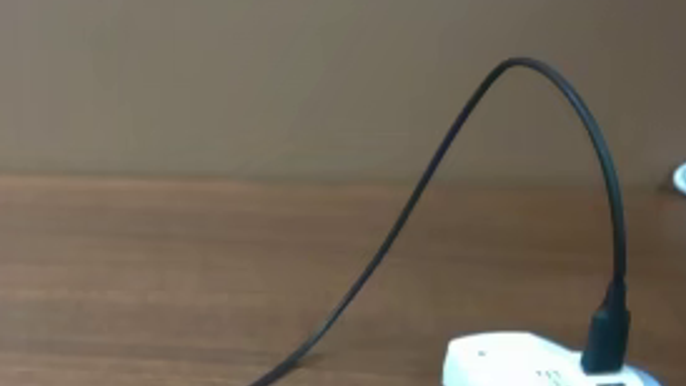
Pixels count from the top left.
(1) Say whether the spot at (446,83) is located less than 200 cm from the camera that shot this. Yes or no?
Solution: Yes
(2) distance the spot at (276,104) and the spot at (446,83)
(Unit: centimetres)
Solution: Just about 12.3 cm.
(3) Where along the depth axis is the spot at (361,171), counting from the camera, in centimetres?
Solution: Close to 63.4 cm.
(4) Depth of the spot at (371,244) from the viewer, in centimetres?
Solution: Close to 53.5 cm.
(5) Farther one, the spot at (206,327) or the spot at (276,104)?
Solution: The spot at (276,104) is more distant.
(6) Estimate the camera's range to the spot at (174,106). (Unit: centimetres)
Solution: Roughly 59.7 cm from the viewpoint.
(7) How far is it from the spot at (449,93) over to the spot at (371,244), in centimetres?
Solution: My estimate is 14.3 cm.
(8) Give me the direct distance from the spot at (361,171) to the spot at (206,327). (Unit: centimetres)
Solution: It comes to 23.5 cm.
